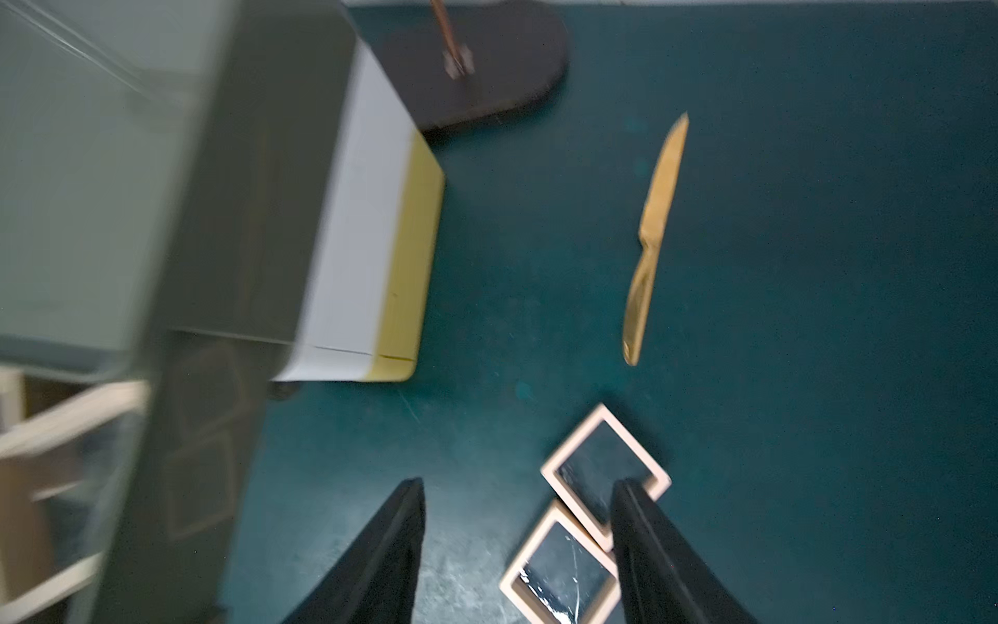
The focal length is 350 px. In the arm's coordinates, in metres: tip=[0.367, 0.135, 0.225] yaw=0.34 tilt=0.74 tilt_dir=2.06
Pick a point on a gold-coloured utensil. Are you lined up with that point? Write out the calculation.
Gold-coloured utensil: pixel (667, 170)
Spot straight below the gripper: (548, 440)
Error right in the picture ≈ 0.121 m
Error up in the picture ≈ 0.235 m
Picture right, in the arm's axes = (cos(yaw), sin(yaw)) = (cos(0.34), sin(0.34)) = (0.943, 0.333)
Picture up, in the arm's axes = (-sin(yaw), cos(yaw)) = (-0.333, 0.943)
Move = error right · picture right + error up · picture up = 0.121 · (0.943, 0.333) + 0.235 · (-0.333, 0.943) = (0.036, 0.262) m
New position = tip + move = (0.367, 0.135) + (0.036, 0.262) = (0.403, 0.397) m
Length of the move = √(0.036² + 0.262²) = 0.264 m
Lined up (within 0.02 m)? 0.264 ≥ 0.02, so no
